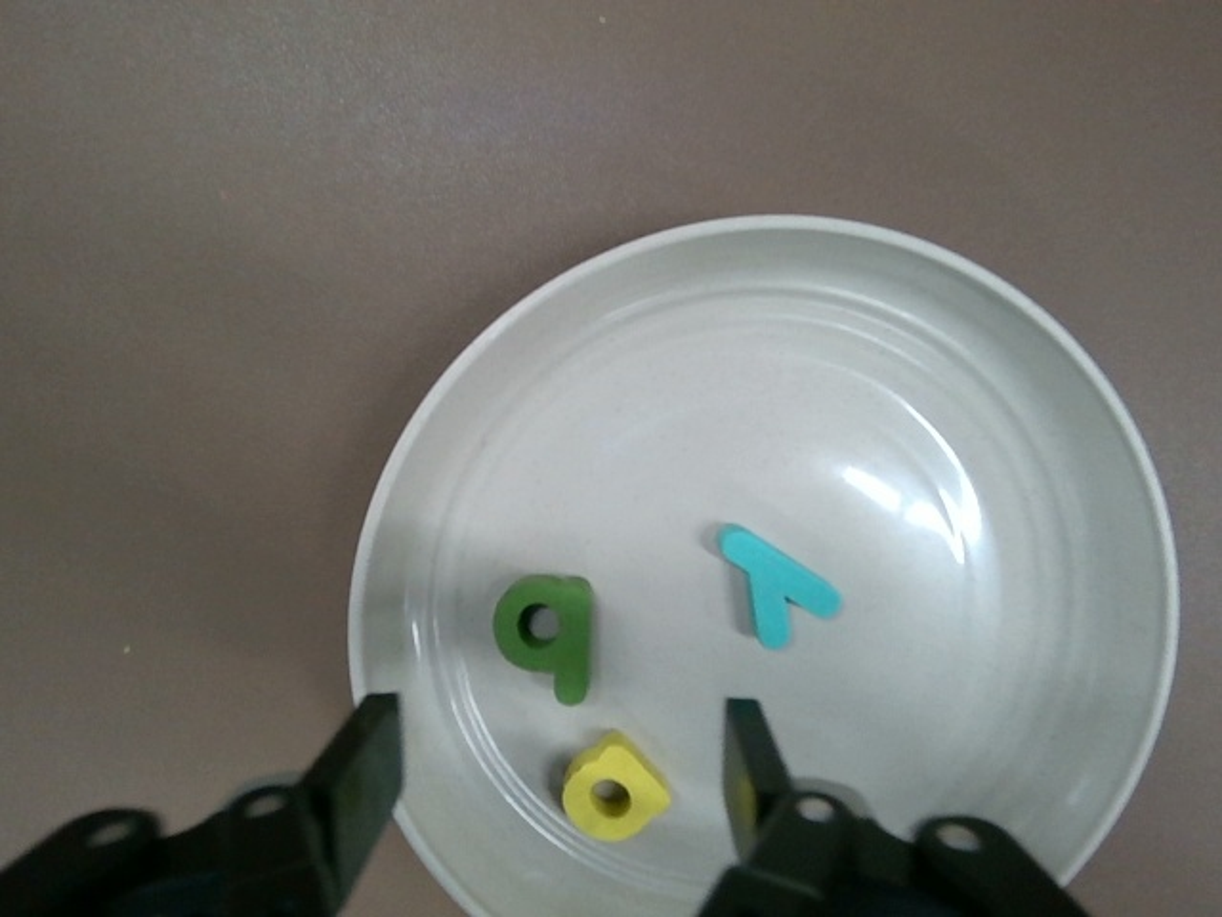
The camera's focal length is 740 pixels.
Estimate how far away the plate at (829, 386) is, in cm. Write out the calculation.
Actual size ≈ 19.2 cm
Edges: (351, 600), (1167, 524)
Size in pixels = √((1167 - 351)² + (600 - 524)²) = 820 px
Distance from the camera = focal length · actual size / size in pixels = 740 · 19.2 / 820 = 17.3 cm
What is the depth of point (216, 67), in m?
0.181
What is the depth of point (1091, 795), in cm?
18.5
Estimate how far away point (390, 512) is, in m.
0.170
